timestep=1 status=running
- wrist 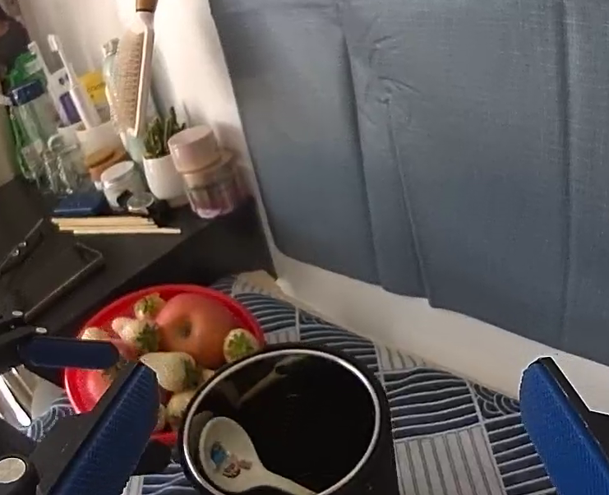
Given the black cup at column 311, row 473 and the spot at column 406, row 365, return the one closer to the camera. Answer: black cup at column 311, row 473
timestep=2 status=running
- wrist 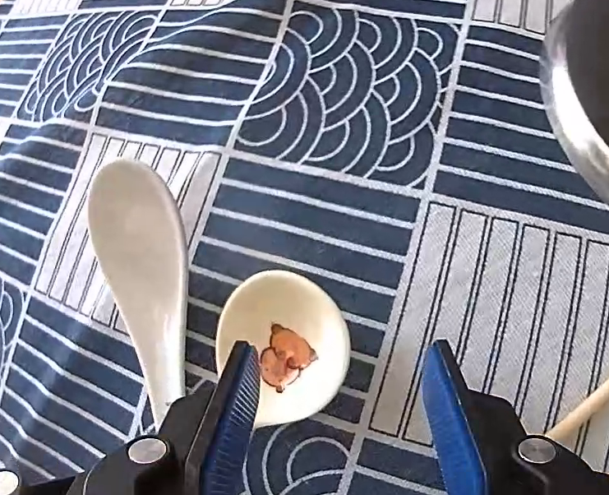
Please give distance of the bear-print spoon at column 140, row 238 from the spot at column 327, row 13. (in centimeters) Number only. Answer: 11.5
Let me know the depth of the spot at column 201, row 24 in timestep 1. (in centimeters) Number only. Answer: 53.1
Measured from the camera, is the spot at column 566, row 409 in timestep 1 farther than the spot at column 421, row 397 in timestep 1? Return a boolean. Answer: False
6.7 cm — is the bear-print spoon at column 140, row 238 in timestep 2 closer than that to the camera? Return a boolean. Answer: False
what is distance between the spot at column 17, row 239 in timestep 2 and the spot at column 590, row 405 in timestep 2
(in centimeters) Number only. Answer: 22.9
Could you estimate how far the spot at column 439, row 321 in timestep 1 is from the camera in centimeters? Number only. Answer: 50.2
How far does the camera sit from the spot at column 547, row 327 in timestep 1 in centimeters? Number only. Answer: 40.8
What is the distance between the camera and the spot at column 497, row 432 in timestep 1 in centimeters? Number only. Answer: 36.6
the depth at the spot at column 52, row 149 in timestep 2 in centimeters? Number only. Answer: 20.8
